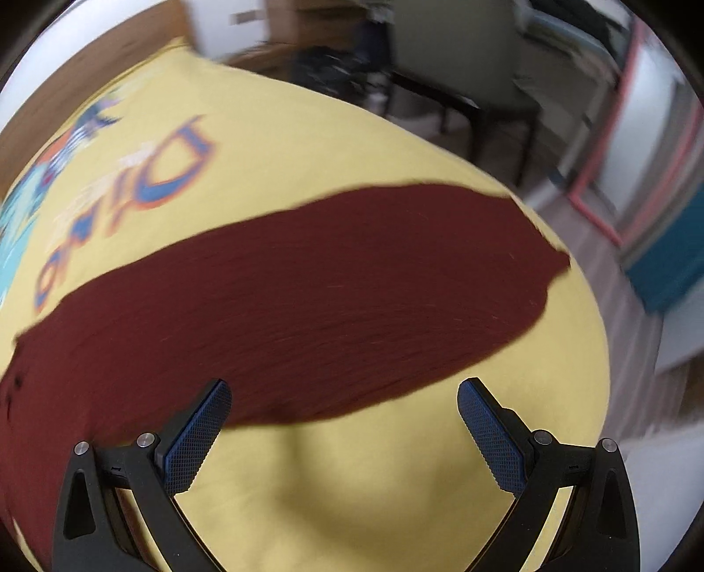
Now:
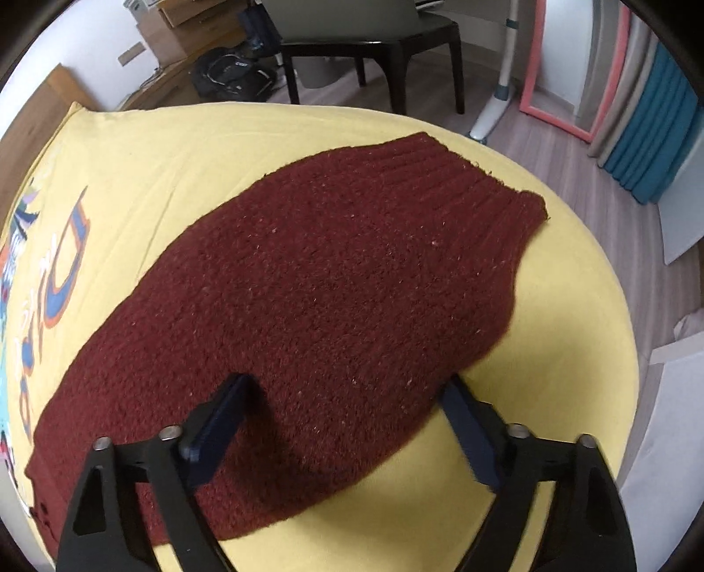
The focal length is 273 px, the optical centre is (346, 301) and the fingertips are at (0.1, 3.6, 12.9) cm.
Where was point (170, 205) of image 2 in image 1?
[326, 167]
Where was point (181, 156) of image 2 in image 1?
[331, 133]
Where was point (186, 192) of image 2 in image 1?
[341, 164]
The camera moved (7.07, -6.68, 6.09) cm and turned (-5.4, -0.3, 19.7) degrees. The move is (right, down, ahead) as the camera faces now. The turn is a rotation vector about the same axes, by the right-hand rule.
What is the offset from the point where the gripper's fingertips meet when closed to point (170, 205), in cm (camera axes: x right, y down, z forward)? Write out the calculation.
Match in image 1: (326, 167)
Lens distortion: too large to triangulate
Depth: about 17.3 cm
Right of the camera: about -13.9 cm
Down from the camera: about -7.6 cm
From the fingertips = (right, down, depth) - fingertips = (-13.9, -7.6, 17.3) - (0.1, 3.6, 12.9) = (-14.0, -11.2, 4.4) cm
Is that point where the fingertips would close? no
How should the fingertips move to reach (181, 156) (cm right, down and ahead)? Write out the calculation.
Match in image 1: (331, 133)
Lens distortion: too large to triangulate
Depth: about 19.8 cm
Right of the camera: about -15.8 cm
Down from the camera: about -13.8 cm
From the fingertips = (right, down, depth) - fingertips = (-15.8, -13.8, 19.8) - (0.1, 3.6, 12.9) = (-15.9, -17.4, 6.9) cm
Is that point where the fingertips would close? no
